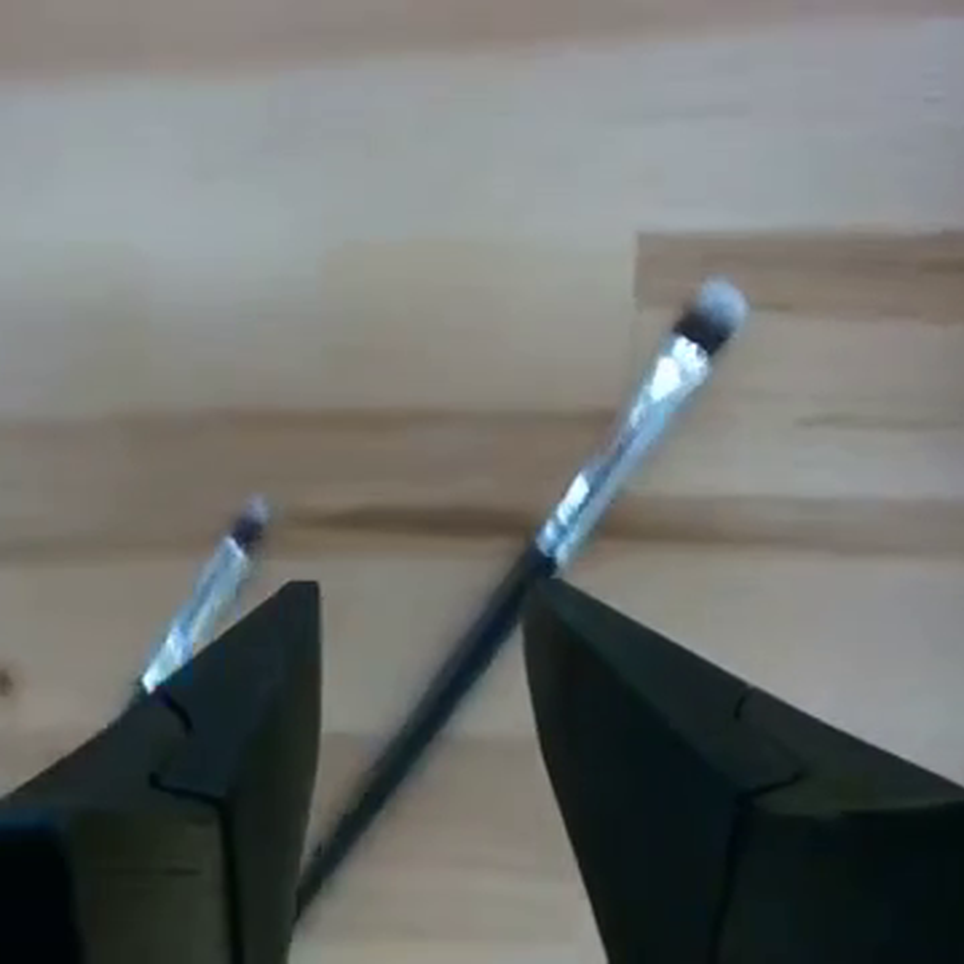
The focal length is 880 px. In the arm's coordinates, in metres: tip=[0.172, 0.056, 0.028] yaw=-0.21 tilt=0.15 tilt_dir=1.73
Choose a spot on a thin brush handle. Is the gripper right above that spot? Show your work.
Thin brush handle: at (475, 654)
Where the gripper would land: (433, 528)
Offset right in the image ≈ 0.008 m
Offset up in the image ≈ -0.023 m
Image right, in the arm's axes = (cos(yaw), sin(yaw)) = (cos(-0.21), sin(-0.21)) = (0.978, -0.208)
Image up, in the arm's axes = (-sin(yaw), cos(yaw)) = (0.208, 0.978)
Move = offset right × image right + offset up × image up = 0.008 × (0.978, -0.208) + (-0.023) × (0.208, 0.978) = (0.003, -0.024) m
Goal = tip + move = (0.172, 0.056) + (0.003, -0.024) = (0.175, 0.032) m
Length of the move = √(0.003² + (-0.024)²) = 0.024 m
Lined up (within 0.02 m)? 0.024 ≥ 0.02, so no
